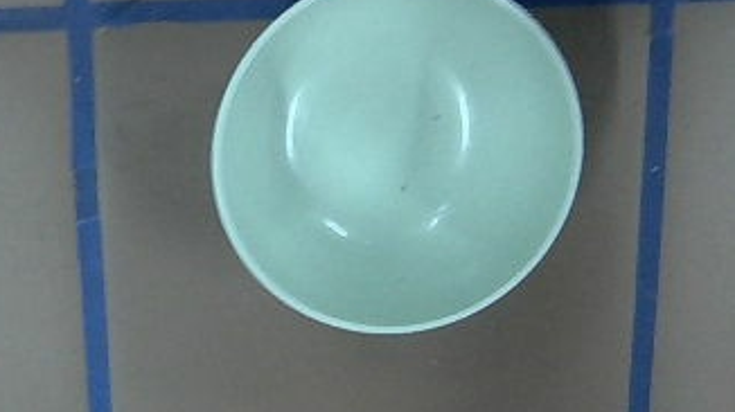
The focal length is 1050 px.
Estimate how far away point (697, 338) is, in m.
0.464
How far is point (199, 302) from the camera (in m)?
0.451
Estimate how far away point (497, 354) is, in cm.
46.2
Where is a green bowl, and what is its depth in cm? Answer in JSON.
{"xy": [397, 138], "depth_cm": 43.3}
